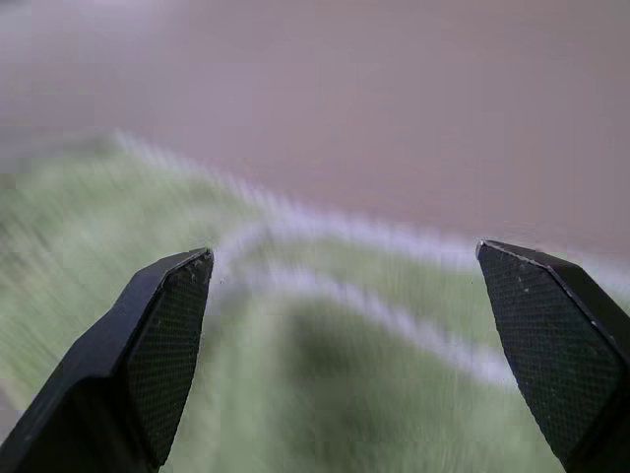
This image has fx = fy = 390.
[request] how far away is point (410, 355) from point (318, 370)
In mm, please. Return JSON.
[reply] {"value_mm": 28}
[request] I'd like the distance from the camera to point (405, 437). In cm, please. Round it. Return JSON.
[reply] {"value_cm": 10}
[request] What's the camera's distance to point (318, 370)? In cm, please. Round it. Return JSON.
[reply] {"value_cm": 12}
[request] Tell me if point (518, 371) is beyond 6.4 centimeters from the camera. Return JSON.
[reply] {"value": true}
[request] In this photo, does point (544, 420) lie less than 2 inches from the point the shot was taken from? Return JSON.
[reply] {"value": false}
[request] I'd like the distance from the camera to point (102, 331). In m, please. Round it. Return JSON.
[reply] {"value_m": 0.06}
